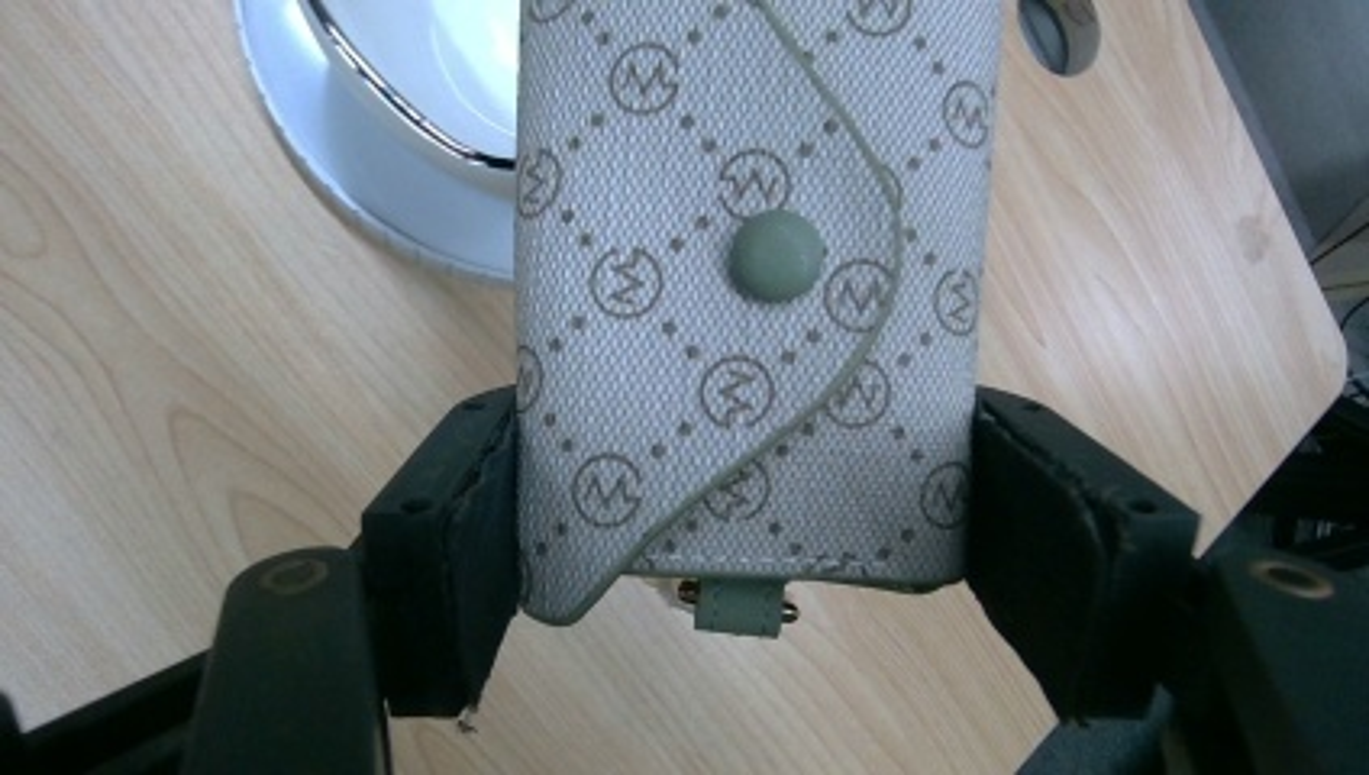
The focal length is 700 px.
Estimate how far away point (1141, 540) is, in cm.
6.4
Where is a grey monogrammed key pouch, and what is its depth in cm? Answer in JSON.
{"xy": [750, 276], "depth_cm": 8.0}
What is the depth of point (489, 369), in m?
0.23
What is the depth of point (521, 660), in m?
0.23
